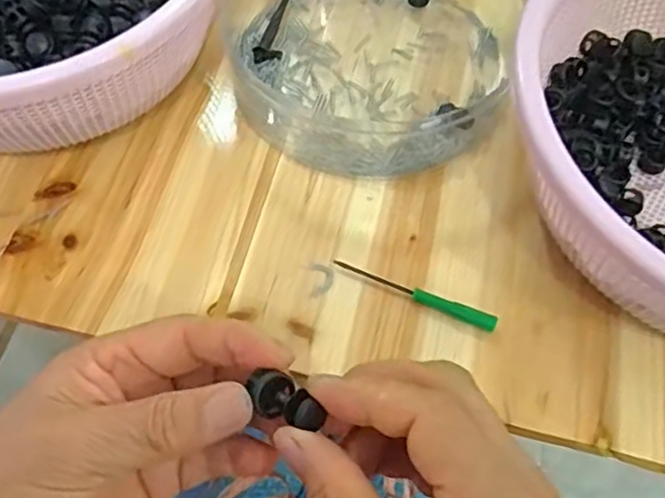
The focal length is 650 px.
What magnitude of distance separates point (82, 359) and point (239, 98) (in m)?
0.252

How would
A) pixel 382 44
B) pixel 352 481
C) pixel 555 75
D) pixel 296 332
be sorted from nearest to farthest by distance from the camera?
pixel 352 481
pixel 296 332
pixel 555 75
pixel 382 44

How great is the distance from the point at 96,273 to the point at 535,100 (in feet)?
0.865

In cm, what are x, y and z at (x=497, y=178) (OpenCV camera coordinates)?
(10.7, -4.6, 42.3)

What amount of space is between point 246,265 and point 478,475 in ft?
0.753

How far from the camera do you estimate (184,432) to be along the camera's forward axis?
0.221 m

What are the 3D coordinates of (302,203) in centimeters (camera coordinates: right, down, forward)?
(-1.9, -2.9, 41.1)

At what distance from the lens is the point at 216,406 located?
0.224m

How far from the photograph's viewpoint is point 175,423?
22.2cm

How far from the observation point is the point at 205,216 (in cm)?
40.8

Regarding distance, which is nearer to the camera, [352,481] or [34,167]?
[352,481]

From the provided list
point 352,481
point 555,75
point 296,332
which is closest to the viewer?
point 352,481

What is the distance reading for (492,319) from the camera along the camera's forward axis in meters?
0.370

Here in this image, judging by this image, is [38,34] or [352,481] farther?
[38,34]

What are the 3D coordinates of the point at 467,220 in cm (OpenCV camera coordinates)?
(8.4, -1.8, 40.6)

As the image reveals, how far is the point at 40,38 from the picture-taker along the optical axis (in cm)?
39.1

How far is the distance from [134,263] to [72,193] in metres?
0.067

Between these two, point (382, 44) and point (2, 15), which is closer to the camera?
point (2, 15)

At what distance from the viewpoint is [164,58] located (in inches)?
15.68

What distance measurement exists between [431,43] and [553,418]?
275mm

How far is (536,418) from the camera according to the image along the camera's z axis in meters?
0.348

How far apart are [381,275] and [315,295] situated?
1.63 inches

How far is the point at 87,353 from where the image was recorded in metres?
0.243
